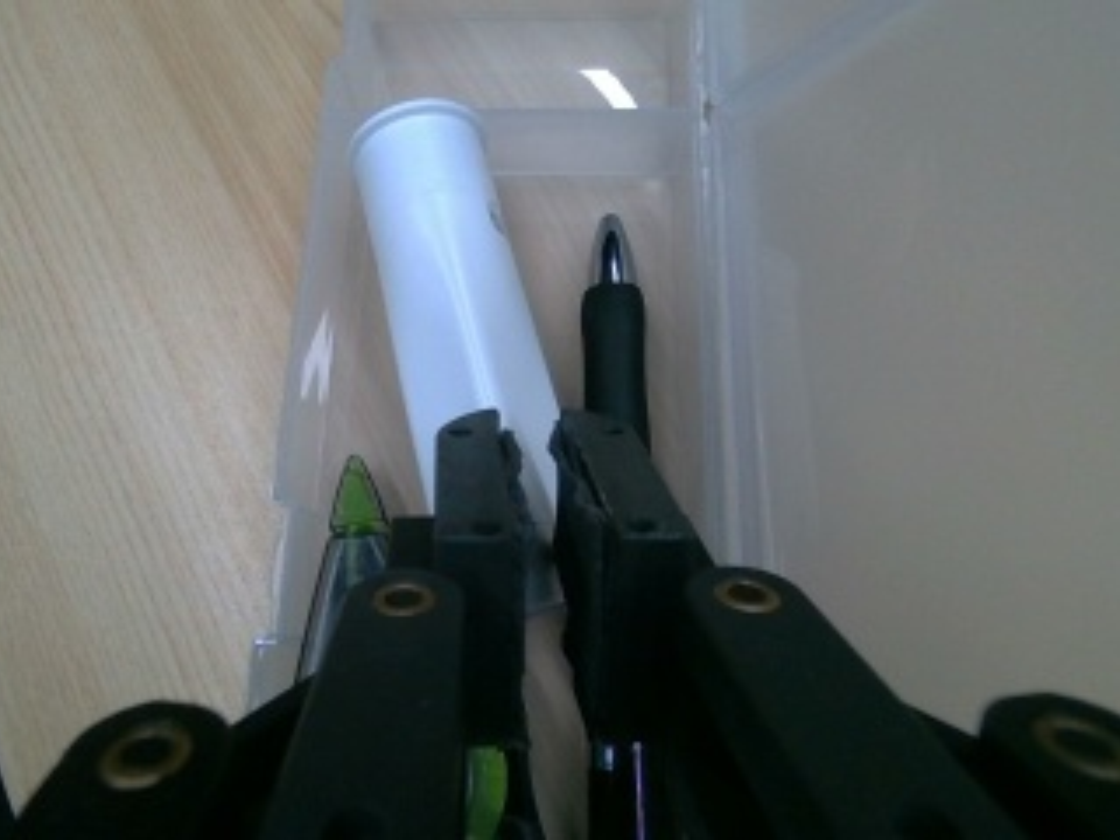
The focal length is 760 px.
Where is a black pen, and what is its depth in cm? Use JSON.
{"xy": [614, 344], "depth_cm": 13.6}
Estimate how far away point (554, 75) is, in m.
0.165
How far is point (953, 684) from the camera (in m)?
0.125
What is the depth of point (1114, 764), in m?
0.052
